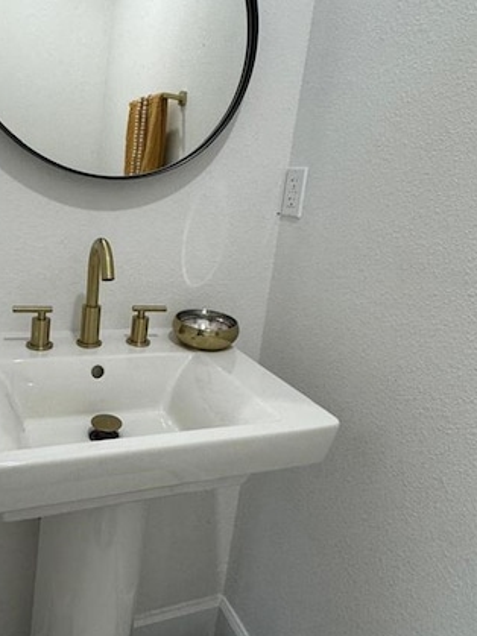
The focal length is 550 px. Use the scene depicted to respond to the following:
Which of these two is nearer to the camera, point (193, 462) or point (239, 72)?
point (193, 462)

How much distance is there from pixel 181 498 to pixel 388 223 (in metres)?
0.78

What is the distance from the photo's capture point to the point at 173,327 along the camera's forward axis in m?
1.10

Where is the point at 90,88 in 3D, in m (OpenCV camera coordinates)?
(-0.27, -0.42, 0.94)

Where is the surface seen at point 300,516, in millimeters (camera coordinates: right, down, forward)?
(117, 400, 1180)

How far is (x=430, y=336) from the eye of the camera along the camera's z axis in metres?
0.88

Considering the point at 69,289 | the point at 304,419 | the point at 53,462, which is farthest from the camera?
the point at 69,289

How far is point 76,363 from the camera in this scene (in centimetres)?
97

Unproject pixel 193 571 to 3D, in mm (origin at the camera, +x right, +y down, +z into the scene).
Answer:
(-120, 613, 1392)

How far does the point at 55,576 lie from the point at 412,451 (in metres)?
0.63

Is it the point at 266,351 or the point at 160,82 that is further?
the point at 266,351

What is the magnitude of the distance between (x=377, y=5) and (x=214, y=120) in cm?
35

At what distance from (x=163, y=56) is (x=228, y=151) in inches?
8.9

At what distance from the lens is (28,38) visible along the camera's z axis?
2.84 ft

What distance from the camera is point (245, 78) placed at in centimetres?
104

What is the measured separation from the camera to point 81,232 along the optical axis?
39.9 inches

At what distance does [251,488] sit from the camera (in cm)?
134

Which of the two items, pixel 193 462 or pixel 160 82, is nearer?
pixel 193 462

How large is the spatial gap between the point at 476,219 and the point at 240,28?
0.58m

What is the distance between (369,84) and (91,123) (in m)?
0.50

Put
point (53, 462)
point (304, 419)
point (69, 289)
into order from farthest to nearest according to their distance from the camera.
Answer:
point (69, 289), point (304, 419), point (53, 462)

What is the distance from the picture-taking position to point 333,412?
1.09 m

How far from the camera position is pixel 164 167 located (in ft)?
3.36
